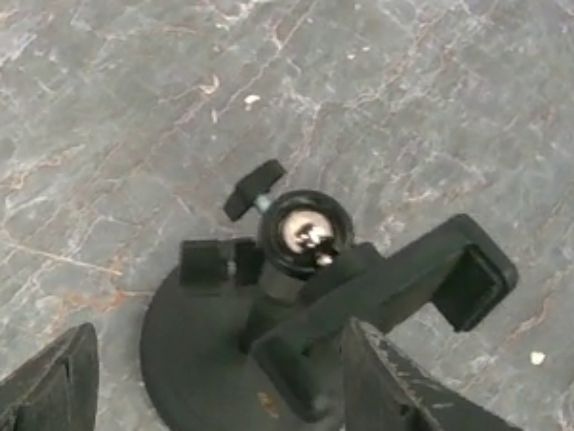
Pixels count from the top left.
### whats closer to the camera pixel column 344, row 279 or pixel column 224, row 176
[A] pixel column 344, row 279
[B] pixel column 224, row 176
A

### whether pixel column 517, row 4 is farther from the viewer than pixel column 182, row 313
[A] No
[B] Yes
B

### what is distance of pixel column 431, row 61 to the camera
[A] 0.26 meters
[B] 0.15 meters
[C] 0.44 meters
C

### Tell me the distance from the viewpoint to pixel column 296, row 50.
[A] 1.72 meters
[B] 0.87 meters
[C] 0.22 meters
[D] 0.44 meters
D

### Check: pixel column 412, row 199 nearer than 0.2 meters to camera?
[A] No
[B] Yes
A

